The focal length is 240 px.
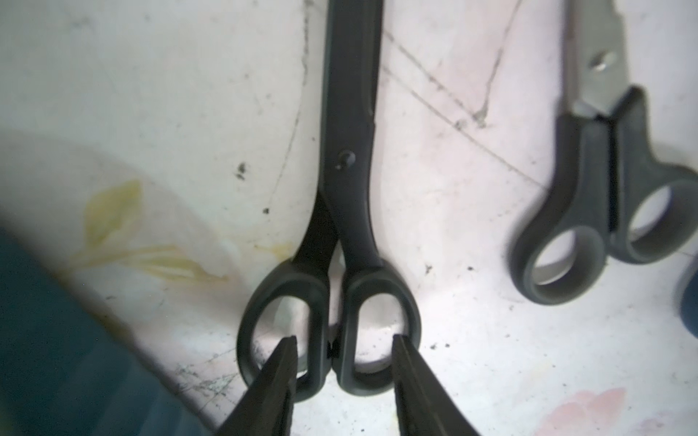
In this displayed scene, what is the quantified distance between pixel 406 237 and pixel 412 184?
1.7 centimetres

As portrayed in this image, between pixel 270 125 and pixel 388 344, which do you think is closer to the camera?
pixel 270 125

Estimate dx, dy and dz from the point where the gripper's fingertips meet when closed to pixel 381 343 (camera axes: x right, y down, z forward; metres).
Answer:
(0.015, 0.001, 0.006)

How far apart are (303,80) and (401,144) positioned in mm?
30

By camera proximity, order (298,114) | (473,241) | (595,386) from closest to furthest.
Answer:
(298,114) → (473,241) → (595,386)

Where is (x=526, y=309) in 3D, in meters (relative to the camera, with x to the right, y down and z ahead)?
(0.075, 0.037, 0.101)

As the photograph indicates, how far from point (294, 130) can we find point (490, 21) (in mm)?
54

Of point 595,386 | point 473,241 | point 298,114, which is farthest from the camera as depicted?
point 595,386

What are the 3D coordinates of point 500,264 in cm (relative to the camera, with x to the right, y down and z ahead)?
(5.7, 1.8, 9.0)

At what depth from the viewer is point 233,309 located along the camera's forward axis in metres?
0.09

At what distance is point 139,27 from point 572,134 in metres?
0.11

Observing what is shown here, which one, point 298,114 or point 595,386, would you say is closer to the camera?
point 298,114

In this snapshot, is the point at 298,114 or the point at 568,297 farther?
the point at 568,297

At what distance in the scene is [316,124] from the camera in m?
0.07

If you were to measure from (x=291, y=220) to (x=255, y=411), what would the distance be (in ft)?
0.15

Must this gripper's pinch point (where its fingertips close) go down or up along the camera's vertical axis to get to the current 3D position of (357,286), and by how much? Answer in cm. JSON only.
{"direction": "up", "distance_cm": 2.7}

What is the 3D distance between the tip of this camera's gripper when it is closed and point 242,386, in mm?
49

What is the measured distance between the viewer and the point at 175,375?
0.324 feet

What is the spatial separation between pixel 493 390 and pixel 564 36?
0.467ft

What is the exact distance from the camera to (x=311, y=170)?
0.07 meters

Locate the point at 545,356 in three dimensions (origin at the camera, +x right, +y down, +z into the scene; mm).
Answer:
(95, 64, 115)

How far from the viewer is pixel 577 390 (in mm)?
131

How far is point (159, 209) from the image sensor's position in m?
0.07

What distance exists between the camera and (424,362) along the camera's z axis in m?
0.08

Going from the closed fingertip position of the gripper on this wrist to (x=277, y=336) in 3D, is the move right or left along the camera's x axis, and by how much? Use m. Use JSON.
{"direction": "left", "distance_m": 0.026}

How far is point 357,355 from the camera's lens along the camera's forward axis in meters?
0.10

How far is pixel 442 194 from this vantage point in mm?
77
